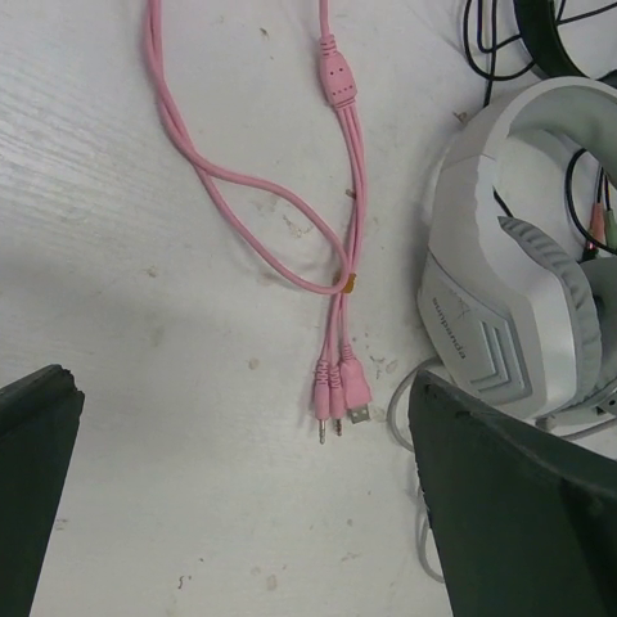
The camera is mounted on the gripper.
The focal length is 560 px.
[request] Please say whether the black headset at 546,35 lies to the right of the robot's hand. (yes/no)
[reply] yes
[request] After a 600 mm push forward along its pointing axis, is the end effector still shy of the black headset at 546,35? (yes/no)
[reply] no
